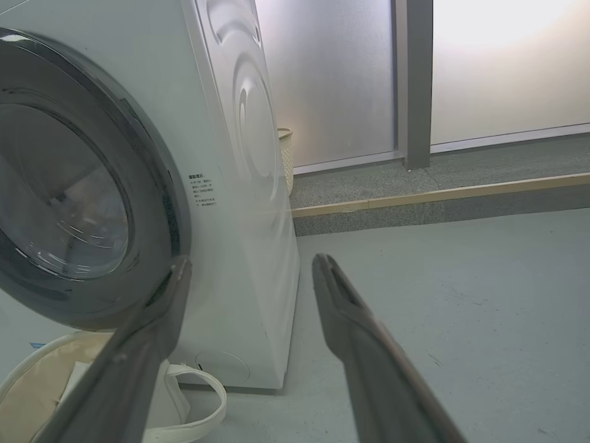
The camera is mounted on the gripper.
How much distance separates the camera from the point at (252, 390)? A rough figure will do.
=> Roughly 66 centimetres from the viewpoint.
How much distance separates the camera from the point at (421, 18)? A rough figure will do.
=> Roughly 109 centimetres from the viewpoint.
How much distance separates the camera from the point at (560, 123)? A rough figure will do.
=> Roughly 131 centimetres from the viewpoint.
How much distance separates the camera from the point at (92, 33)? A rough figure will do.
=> Roughly 34 centimetres from the viewpoint.
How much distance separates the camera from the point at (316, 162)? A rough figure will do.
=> Roughly 144 centimetres from the viewpoint.
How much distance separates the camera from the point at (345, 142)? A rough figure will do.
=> Roughly 140 centimetres from the viewpoint.
